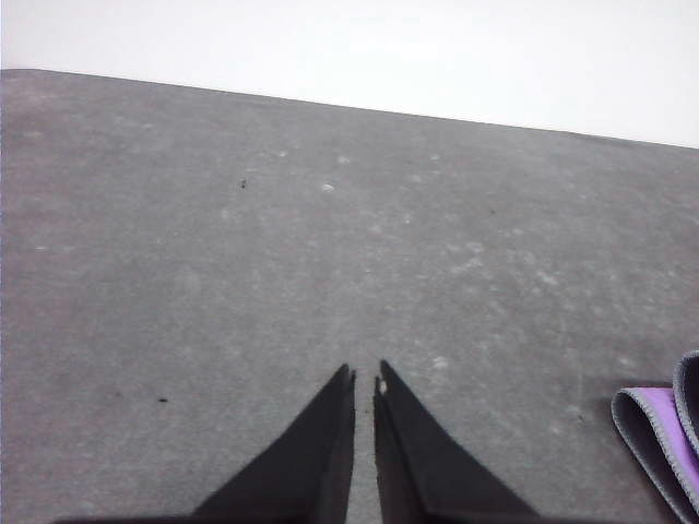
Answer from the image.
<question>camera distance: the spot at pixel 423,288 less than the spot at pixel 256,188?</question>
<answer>yes</answer>
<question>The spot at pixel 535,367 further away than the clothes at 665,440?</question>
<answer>yes</answer>
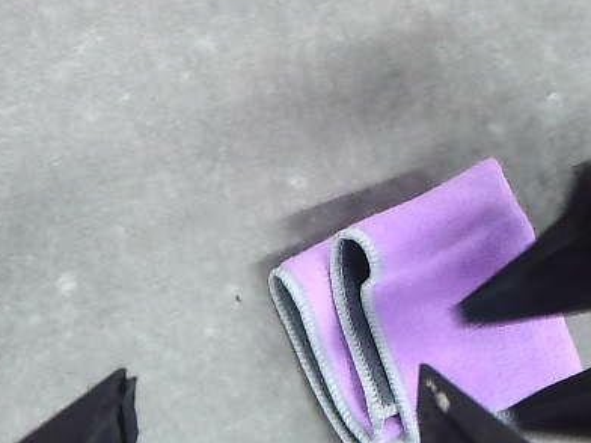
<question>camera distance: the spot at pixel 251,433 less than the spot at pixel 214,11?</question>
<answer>yes</answer>
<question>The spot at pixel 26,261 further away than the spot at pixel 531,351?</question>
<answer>no</answer>
